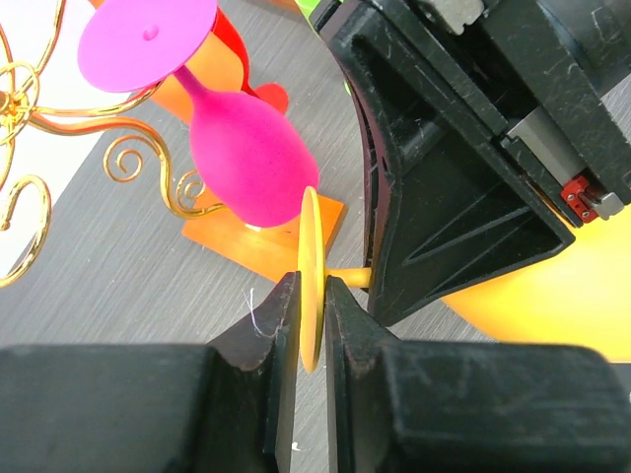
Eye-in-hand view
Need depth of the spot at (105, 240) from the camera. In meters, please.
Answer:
~0.630 meters
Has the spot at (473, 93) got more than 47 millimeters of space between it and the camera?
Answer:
yes
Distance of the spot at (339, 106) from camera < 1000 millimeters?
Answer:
yes
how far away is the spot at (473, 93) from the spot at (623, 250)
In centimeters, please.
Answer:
~9.6 centimeters
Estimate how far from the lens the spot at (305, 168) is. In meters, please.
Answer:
~0.294 meters
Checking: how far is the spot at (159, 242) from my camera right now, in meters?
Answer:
~0.585 meters
